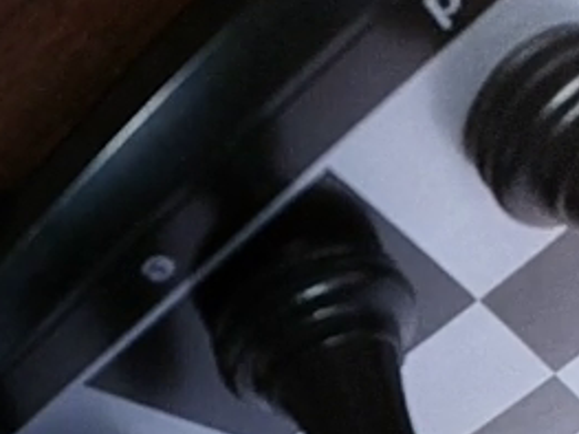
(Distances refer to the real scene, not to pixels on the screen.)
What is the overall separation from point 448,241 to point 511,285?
0.015m

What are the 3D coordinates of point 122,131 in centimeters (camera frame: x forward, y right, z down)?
(5.3, -1.2, -0.6)

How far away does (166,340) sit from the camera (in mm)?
69

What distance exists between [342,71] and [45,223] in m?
0.025

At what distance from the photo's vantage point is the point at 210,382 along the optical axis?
0.076 m

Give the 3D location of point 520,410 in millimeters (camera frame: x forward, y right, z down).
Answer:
(111, 37, 29)

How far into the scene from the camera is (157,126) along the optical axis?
54 millimetres

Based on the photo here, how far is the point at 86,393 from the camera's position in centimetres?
7.0

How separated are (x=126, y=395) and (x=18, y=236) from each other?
24 mm

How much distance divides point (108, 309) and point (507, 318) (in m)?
0.050

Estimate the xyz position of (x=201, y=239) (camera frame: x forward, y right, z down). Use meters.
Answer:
(0.061, -0.007, 0.002)

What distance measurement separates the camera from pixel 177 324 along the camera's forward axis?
6.8 cm

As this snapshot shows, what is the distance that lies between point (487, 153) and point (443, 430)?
0.056m

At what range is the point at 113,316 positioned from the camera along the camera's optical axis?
64 mm

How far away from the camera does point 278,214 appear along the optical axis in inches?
2.47

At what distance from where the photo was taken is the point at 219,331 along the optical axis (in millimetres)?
66

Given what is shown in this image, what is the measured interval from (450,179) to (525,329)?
0.034 metres

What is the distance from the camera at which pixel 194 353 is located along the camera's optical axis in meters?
0.072
